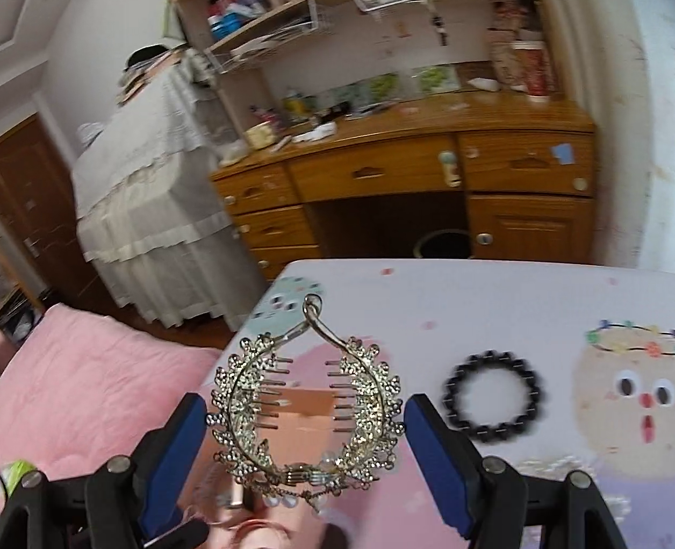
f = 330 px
Depth-wise, which is further back, the surface at (504, 118) or the rhinestone hair comb located at (304, 413)? -> surface at (504, 118)
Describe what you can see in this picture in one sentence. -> A sparkly hair accessory with comb-like teeth is between two gripper fingers above a table with a cartoon-patterned cover, with a beaded bracelet on the table, a pink fluffy cushion to the left and a wooden desk behind.
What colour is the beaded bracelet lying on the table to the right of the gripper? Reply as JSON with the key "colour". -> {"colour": "black"}
Between the surface at (117, 487) and the rhinestone hair comb located at (304, 413), what's the distance? I need it in centimetres. Number only. -> 25.4
In this picture, how far from the camera is the surface at (342, 192)? I need it in centimetres. Number only. -> 92.8
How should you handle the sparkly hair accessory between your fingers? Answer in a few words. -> Grip gently; avoid bending the teeth.
